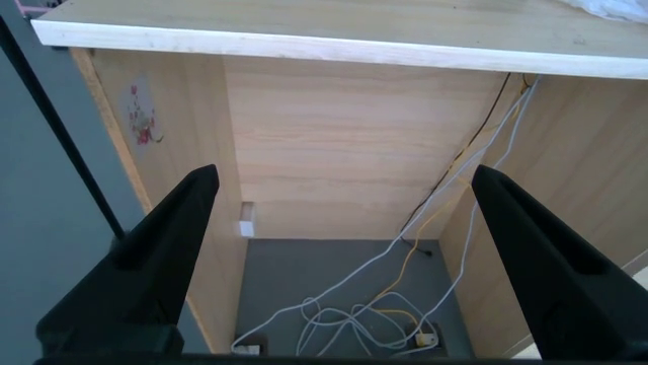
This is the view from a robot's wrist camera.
Query: How far is the point at (619, 317) away from the point at (192, 112) in cm?
Result: Around 56.7 cm.
Query: nearer the camera? the point at (336, 315) or the point at (619, 317)
Result: Pretty sure it's the point at (619, 317).
Query: How do the point at (192, 112) and the point at (478, 29) compare, which is closer to the camera?
Result: It looks like the point at (478, 29) is nearer.
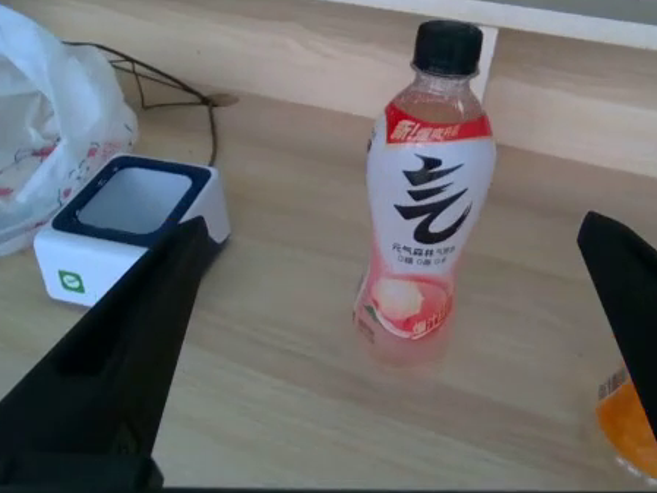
Query: How far is the point at (622, 245) away from the point at (211, 147) in cm?
Result: Around 52.2 cm.
Query: nearer the camera? the point at (211, 147) or the point at (622, 245)
Result: Pretty sure it's the point at (622, 245).
Query: How do the point at (87, 177) and the point at (170, 435) compare, which is closer to the camera?
Result: It looks like the point at (170, 435) is nearer.
